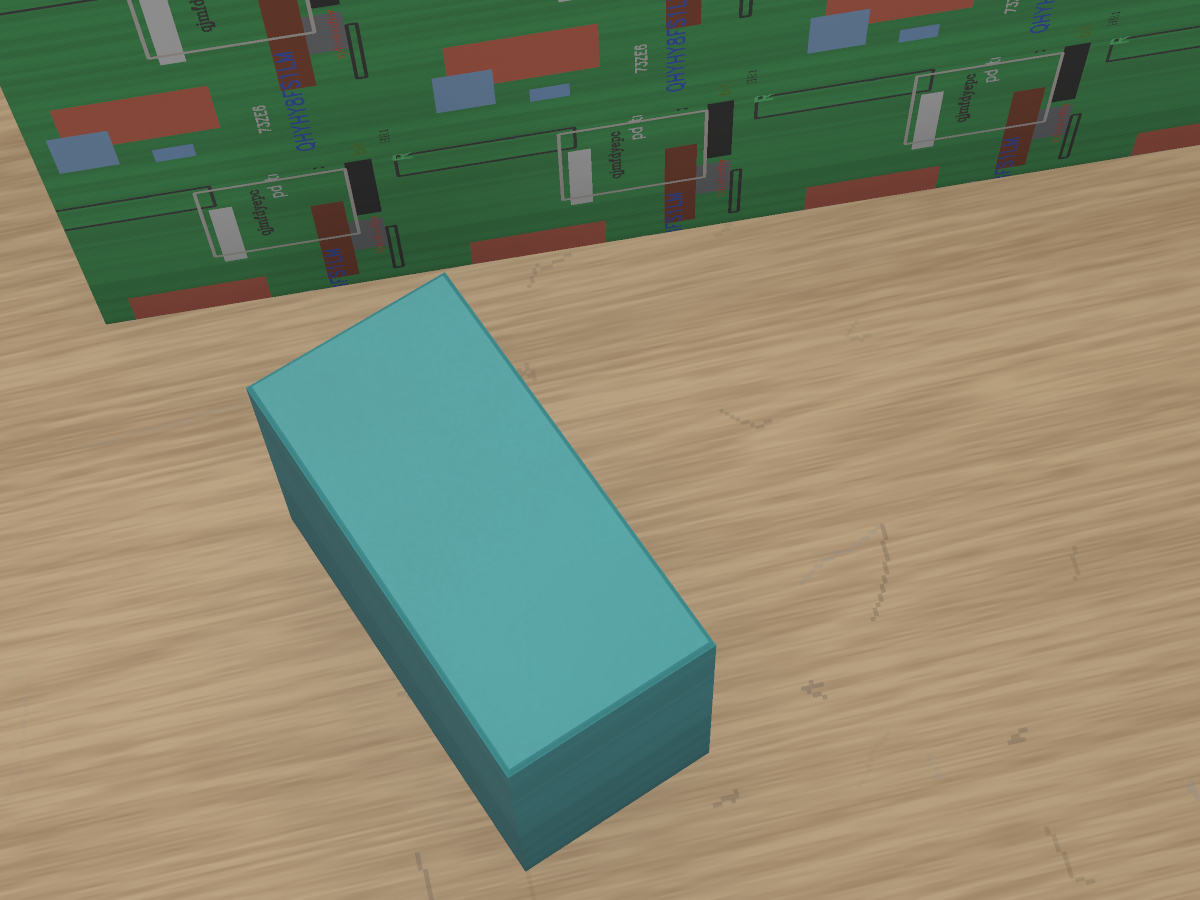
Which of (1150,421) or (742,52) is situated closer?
(742,52)

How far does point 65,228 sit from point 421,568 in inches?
3.75

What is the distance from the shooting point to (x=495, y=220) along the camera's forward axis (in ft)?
1.407

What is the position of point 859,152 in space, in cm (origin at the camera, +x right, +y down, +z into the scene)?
(4.6, -5.3, 43.0)

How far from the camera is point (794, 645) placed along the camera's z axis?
41.1cm

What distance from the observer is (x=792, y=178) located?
1.423 feet

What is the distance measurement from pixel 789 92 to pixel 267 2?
94 mm

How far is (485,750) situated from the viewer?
353mm

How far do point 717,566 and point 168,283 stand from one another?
0.109m

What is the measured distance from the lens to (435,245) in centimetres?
43.3

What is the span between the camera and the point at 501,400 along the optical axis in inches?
14.62

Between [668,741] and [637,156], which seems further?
[637,156]

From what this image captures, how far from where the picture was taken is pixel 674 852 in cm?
39.6

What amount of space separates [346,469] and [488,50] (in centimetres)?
7.0

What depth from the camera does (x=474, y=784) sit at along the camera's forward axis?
1.284 feet

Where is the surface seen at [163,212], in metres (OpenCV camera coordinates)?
(-0.073, -0.040, 0.407)

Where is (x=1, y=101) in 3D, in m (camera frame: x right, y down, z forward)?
(-0.113, -0.066, 0.459)

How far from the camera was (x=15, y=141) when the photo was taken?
0.455 metres

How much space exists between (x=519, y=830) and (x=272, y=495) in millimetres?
85

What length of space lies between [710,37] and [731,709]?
0.364 ft

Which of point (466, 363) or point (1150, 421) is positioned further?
point (1150, 421)
